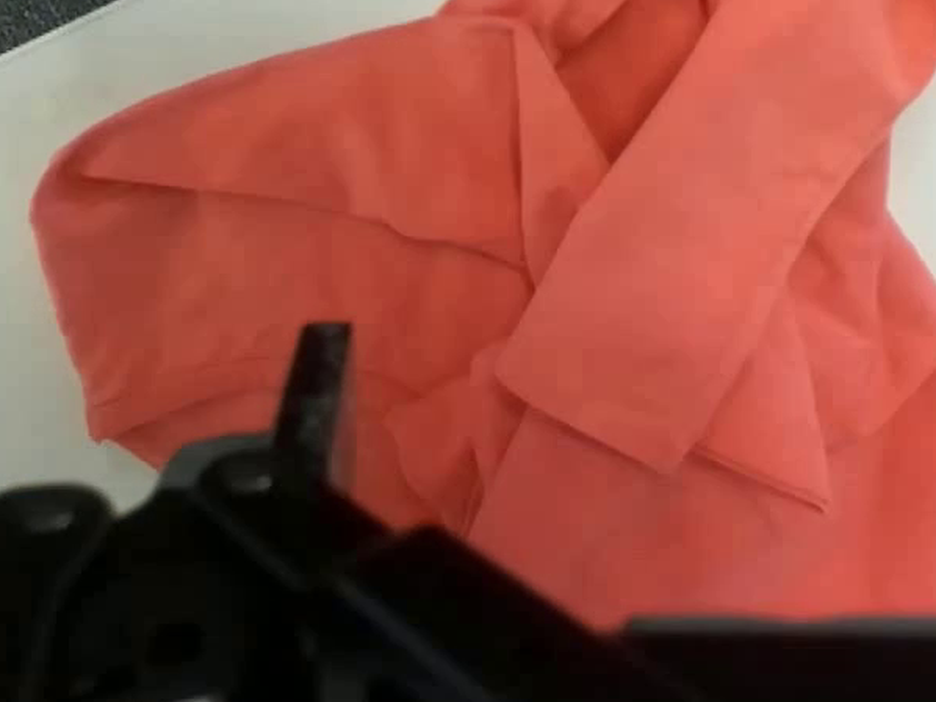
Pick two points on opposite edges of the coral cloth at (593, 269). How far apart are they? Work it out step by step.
Real size ~ 29.2 cm
Edges: (57, 321), (909, 239)
Size in the image = sqrt((909 - 57)**2 + (321 - 239)**2) = 856 px
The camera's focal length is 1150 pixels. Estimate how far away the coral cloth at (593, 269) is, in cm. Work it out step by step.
Depth = focal length * real size / size in the image = 1150 * 29.2 / 856 = 39.2 cm
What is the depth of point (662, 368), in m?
0.36
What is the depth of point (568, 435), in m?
0.38
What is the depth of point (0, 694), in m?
0.09
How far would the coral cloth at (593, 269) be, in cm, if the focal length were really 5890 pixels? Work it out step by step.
Depth = focal length * real size / size in the image = 5890 * 29.2 / 856 = 200.9 cm
